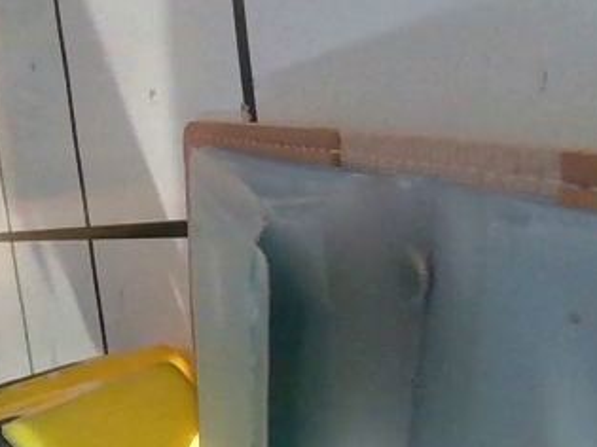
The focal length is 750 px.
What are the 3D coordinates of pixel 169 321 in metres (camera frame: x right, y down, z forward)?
(-0.032, 0.024, 0.181)

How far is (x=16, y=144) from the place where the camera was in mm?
279

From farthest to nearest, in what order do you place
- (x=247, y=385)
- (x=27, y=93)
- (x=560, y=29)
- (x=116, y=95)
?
(x=27, y=93)
(x=116, y=95)
(x=247, y=385)
(x=560, y=29)

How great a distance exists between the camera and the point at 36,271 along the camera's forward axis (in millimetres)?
279

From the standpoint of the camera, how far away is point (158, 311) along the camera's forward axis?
0.188m

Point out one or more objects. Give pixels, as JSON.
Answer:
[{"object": "thin pale sheet", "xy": [230, 358]}]

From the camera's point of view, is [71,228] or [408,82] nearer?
[408,82]

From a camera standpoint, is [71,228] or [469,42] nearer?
[469,42]

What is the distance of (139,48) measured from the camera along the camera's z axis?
6.94 inches

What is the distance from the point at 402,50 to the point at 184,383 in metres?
0.082

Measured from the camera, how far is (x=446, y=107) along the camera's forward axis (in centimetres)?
10.1

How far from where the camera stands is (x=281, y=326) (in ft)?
0.360

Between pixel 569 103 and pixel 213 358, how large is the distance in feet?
0.248

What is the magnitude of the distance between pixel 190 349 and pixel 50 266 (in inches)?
4.38

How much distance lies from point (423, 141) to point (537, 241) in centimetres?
2.6

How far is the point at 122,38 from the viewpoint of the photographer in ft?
0.603

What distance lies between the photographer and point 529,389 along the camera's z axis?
86 mm

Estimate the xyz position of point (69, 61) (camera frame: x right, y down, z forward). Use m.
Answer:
(-0.067, -0.047, 0.218)
